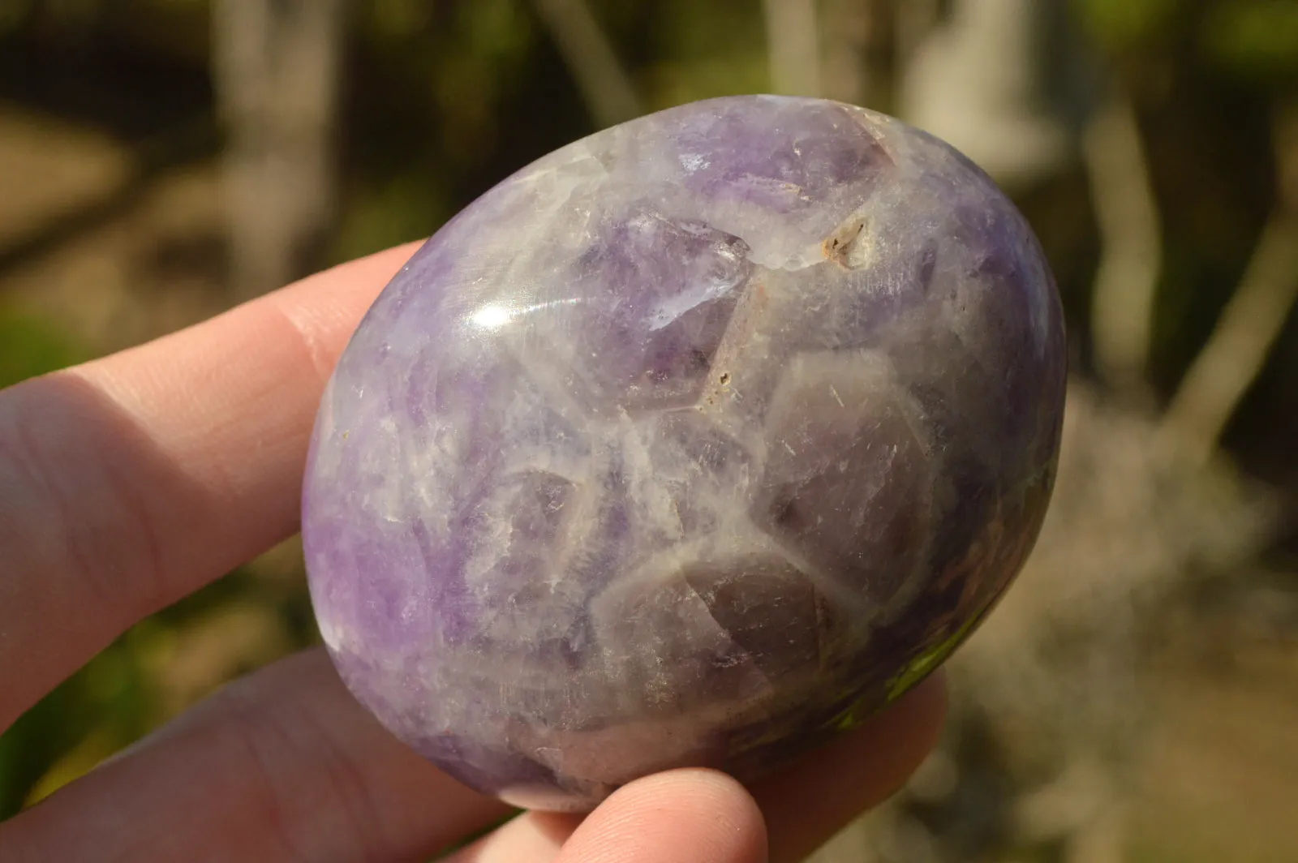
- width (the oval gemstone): 1.9 in
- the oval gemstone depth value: 5.2 in
